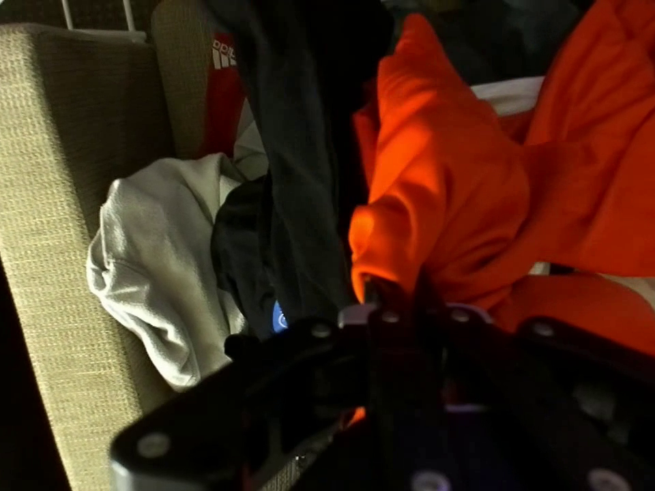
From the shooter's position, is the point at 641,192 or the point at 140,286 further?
the point at 140,286

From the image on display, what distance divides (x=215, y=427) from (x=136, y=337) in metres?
0.509

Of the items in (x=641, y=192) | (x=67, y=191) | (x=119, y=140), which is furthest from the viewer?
(x=119, y=140)

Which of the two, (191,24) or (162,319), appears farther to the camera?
(191,24)

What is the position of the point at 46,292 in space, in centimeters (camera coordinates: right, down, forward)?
(-29.5, 4.9, 51.4)

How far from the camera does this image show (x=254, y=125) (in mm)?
610

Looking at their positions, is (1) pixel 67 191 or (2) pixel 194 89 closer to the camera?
(1) pixel 67 191

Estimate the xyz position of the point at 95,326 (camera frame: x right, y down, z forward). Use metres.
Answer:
(-0.247, 0.087, 0.524)

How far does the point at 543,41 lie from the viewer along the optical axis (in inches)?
19.07

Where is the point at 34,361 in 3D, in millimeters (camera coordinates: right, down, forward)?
(-322, 127, 538)

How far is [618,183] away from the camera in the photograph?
38.6cm

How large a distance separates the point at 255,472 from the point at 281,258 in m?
0.349

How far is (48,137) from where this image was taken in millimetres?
469

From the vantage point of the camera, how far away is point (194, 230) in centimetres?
52.6

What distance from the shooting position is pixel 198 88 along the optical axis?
0.650 metres

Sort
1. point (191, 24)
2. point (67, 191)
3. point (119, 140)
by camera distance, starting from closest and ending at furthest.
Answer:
point (67, 191)
point (119, 140)
point (191, 24)

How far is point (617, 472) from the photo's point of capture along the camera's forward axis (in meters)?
0.072

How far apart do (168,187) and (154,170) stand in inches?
1.35

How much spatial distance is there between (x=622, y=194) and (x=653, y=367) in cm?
31.7

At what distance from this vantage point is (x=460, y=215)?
0.518 ft

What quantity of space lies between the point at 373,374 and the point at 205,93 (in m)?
0.618

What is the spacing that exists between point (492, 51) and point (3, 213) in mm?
513

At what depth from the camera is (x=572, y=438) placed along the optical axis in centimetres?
7.9
